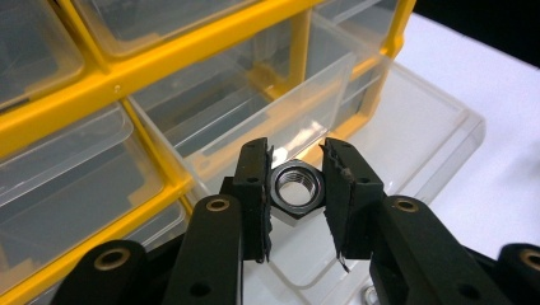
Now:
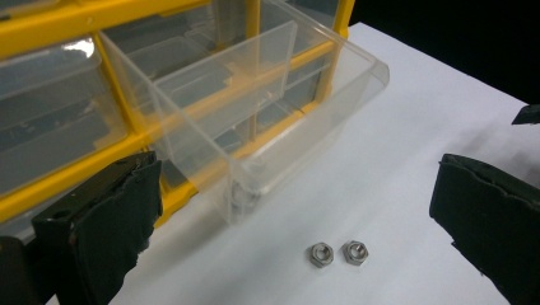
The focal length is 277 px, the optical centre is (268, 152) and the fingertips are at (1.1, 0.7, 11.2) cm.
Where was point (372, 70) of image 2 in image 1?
[462, 124]
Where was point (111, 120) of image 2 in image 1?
[144, 167]
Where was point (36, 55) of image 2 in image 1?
[62, 137]
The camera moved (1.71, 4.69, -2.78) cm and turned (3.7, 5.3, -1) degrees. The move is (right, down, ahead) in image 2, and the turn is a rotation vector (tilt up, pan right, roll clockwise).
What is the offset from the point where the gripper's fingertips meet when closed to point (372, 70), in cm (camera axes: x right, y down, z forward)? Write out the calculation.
Match in image 1: (462, 124)
Lens distortion: small
With the camera's turn undone = (462, 124) rotated by (-3.7, -5.3, 1) degrees = (426, 146)
Disparity in y = 146 − 70 = 76 px
Pixels from centre = 146 − 152 = -6 px
Depth = (focal length × move down − pixels from centre × move ahead) / disparity = (277 × 4.69 − (-6) × (-2.78)) / 76 = (1299.13 − 16.68) / 76 = 1282.45 / 76 = 16.9 cm
Right of the camera = (x − centre x) × depth / focal length = (372 − 268) × 16.9 / 277 = 6.3 cm
Down from the camera = (y − centre y) × depth / focal length = (70 − 152) × 16.9 / 277 = -5.0 cm
From the fingertips = (right, down, depth) − fingertips = (6.3, -5.0, 16.9) − (1.1, 0.7, 11.2) = (5.2, -5.7, 5.7) cm
Is that point where the fingertips would close? no
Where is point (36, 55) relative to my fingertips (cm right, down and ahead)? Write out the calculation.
Match in image 1: (62, 137)
Lens distortion: small
With the camera's turn undone = (62, 137) rotated by (-3.7, -5.3, 1) degrees = (20, 150)
Disparity in y = 150 − 55 = 95 px
Pixels from centre = 150 − 152 = -2 px
Depth = (focal length × move down − pixels from centre × move ahead) / disparity = (277 × 4.69 − (-2) × (-2.78)) / 95 = (1299.13 − 5.56) / 95 = 1293.57 / 95 = 13.6 cm
Right of the camera ≈ -11.6 cm
Down from the camera ≈ -4.8 cm
From the fingertips = (right, down, depth) − fingertips = (-11.6, -4.8, 13.6) − (1.1, 0.7, 11.2) = (-12.7, -5.5, 2.4) cm
Is that point where the fingertips would close? no
